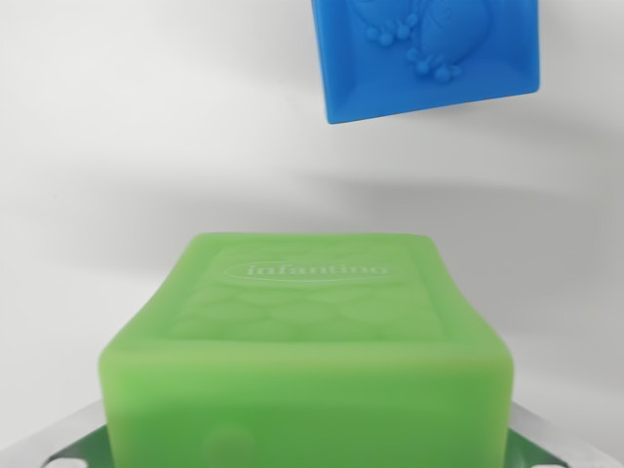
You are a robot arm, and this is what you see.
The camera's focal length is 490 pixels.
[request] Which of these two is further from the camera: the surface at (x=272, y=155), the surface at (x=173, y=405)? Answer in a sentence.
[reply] The farther one is the surface at (x=272, y=155).
